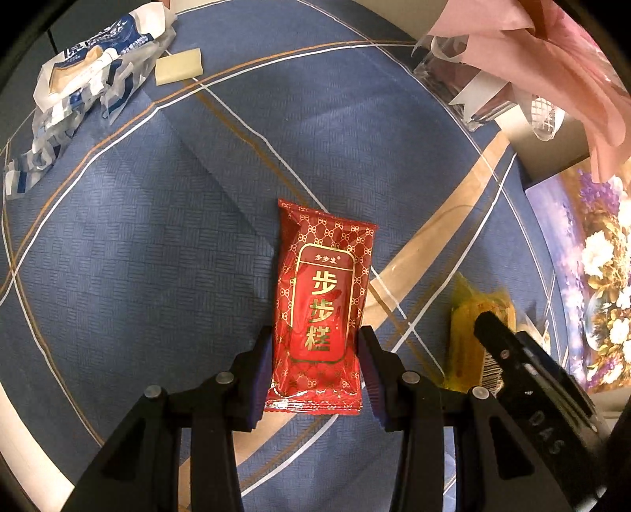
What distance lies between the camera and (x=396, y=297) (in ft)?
0.513

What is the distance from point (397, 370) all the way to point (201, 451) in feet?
0.223

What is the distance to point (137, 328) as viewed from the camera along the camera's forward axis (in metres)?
0.109

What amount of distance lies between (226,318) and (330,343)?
0.189 ft

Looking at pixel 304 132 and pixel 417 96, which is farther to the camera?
pixel 417 96

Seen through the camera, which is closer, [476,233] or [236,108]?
[236,108]

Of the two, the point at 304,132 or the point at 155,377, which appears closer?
the point at 155,377

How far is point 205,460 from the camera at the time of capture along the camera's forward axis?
3.9cm

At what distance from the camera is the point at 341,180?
15.6 centimetres

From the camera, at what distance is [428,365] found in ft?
0.519

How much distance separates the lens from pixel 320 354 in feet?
0.370

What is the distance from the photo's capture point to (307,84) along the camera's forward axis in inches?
6.37

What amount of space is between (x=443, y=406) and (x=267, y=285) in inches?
4.17

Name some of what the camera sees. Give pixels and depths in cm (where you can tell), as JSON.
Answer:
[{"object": "red snack packet", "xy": [322, 311], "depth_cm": 11.7}, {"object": "pale bar", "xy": [180, 67]}, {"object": "torn white-blue wrapper", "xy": [79, 83]}, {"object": "blue cloth", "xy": [158, 256], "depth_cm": 11.8}]

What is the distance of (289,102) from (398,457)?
293mm

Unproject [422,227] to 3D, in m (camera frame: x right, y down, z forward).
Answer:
(0.082, -0.032, 0.171)

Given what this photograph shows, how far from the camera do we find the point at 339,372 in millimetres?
113

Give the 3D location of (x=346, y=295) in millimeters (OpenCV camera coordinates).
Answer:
(16, 13, 121)
